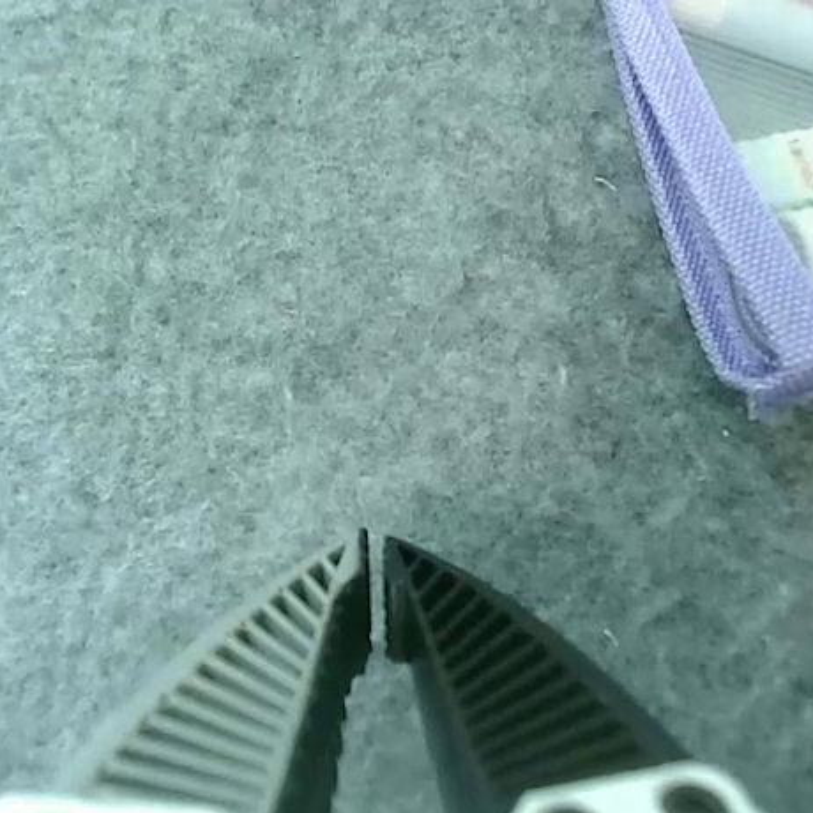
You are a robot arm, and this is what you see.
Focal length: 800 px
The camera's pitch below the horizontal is 74 degrees.
